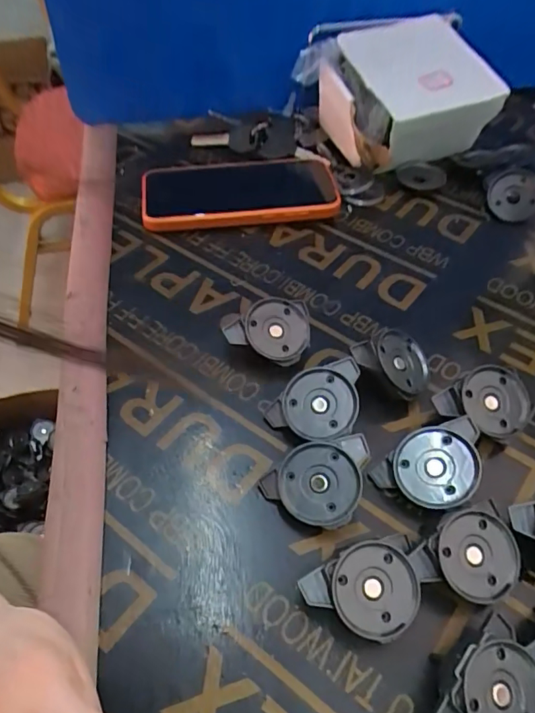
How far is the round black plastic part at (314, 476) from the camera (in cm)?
26.3
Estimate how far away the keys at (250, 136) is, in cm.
47.3
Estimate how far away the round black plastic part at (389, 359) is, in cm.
30.5
